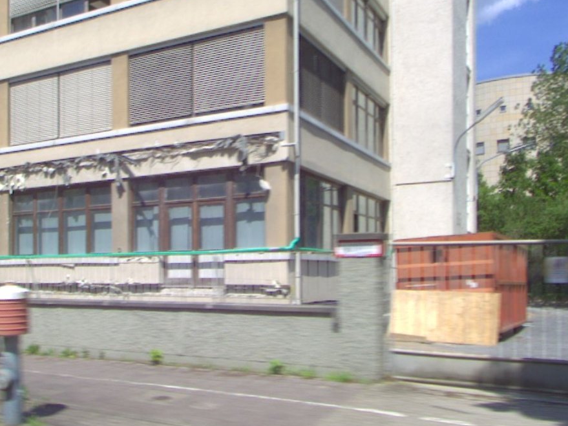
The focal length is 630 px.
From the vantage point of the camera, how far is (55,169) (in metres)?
22.6

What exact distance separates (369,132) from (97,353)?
73.0 ft

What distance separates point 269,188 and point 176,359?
10.0 m

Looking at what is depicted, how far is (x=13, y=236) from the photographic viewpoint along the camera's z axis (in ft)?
77.6

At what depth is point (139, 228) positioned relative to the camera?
21702mm

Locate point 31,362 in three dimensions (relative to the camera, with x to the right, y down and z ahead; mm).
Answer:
(-4097, 2332, 9719)

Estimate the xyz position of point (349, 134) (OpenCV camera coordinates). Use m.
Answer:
(2.35, -2.80, 24.73)

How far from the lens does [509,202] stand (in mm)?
48445

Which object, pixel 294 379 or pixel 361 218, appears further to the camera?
pixel 361 218

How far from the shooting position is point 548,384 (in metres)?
8.04

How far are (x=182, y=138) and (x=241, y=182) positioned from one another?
93.8 inches

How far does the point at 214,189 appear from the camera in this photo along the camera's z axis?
2063cm

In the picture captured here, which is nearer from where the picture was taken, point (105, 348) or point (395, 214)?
point (105, 348)

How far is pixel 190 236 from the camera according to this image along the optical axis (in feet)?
68.5

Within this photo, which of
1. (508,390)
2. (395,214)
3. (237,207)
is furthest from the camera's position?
(395,214)

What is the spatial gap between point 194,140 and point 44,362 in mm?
11629

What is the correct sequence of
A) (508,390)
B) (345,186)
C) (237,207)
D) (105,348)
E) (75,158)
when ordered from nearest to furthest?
(508,390) < (105,348) < (237,207) < (75,158) < (345,186)

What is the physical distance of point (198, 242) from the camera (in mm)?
20358

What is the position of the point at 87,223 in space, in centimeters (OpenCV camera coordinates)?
(-708, 34, 2222)

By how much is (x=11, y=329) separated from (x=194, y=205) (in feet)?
48.2

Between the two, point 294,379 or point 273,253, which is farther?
point 273,253

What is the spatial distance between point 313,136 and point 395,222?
32.8 feet

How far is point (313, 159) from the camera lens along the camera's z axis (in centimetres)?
2088
